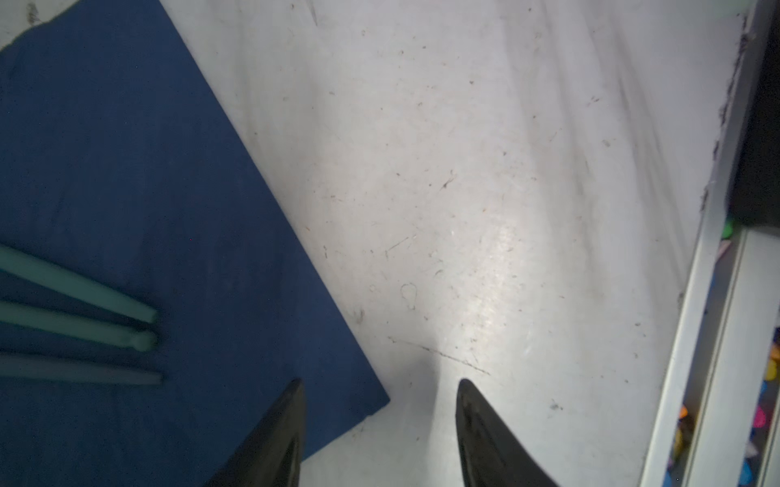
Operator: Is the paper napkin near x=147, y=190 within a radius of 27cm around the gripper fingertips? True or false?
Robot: True
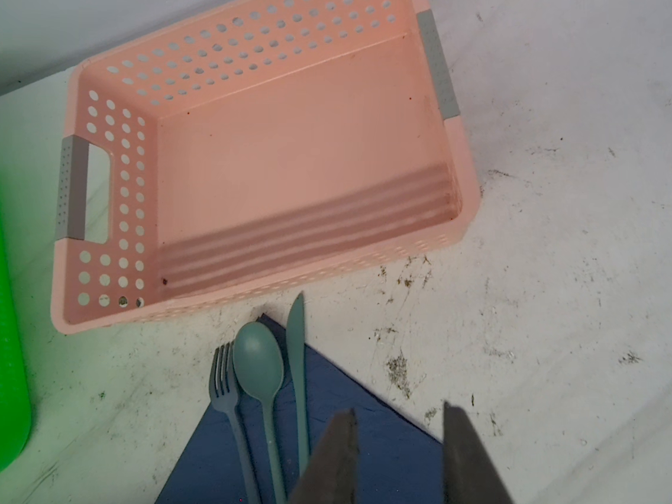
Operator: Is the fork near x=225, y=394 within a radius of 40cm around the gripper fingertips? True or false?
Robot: True
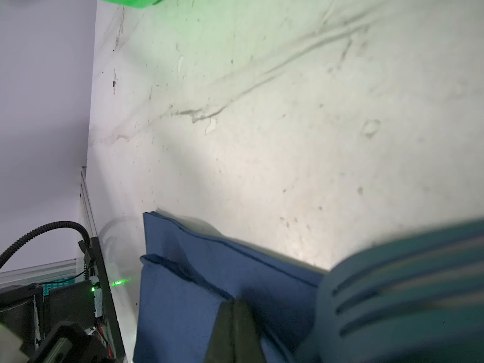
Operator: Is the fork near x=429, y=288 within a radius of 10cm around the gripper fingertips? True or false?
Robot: True
